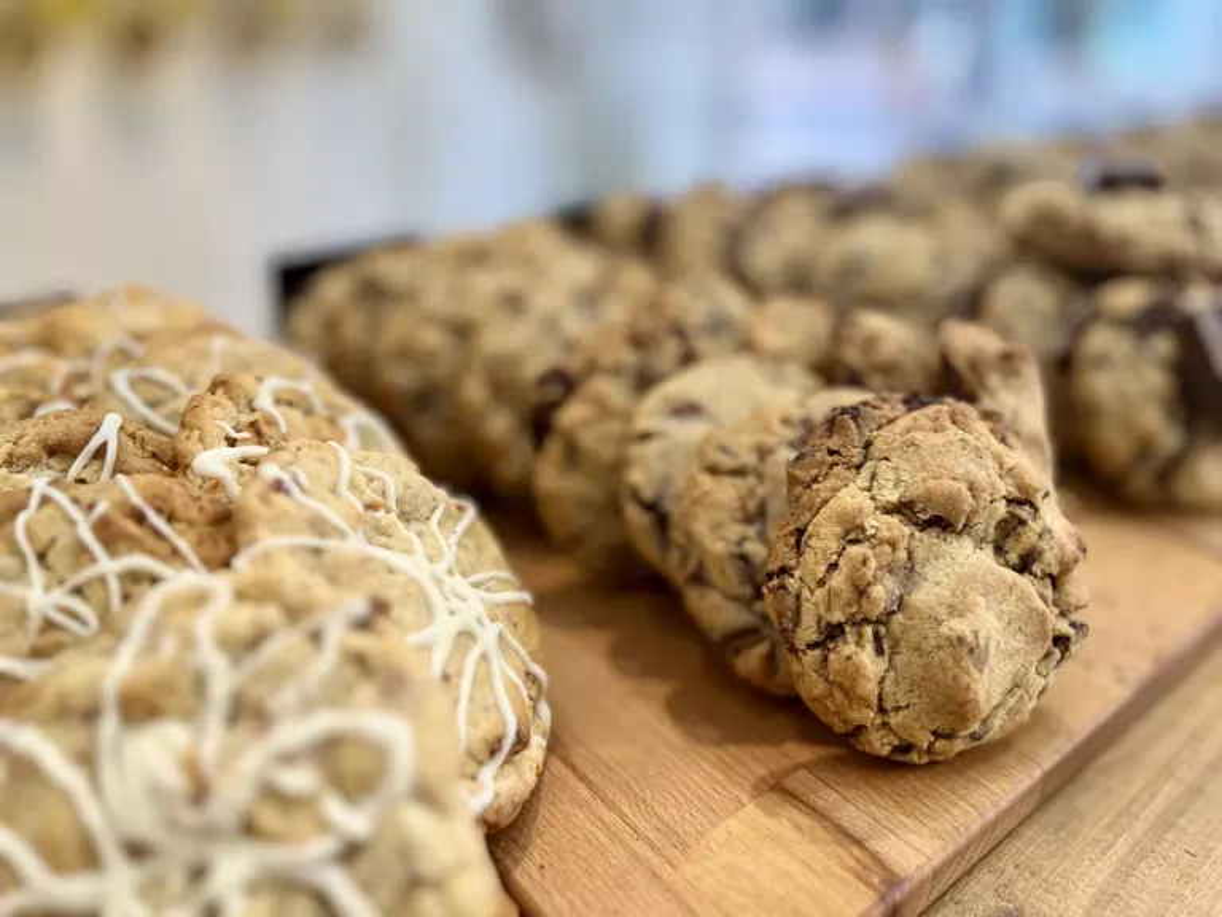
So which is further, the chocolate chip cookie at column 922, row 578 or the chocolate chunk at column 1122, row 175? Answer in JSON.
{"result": "chocolate chunk"}

